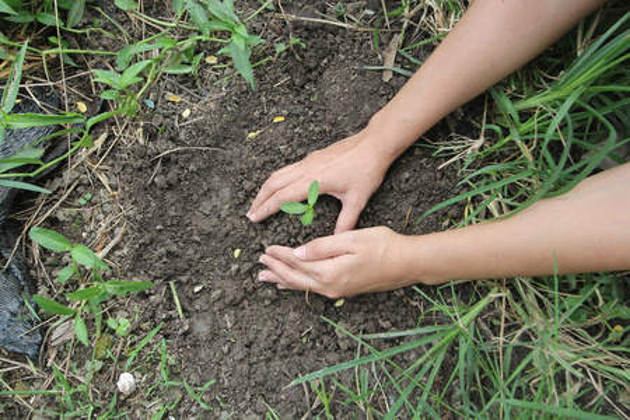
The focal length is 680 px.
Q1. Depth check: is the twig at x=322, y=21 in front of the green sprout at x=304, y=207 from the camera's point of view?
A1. no

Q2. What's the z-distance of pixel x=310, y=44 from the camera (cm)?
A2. 87.2 centimetres

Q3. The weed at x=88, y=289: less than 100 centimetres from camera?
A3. yes

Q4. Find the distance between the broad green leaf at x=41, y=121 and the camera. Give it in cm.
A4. 76.4 centimetres

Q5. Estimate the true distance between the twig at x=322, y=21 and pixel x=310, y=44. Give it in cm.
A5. 3.4 centimetres

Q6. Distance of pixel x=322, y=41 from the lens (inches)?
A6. 34.4 inches

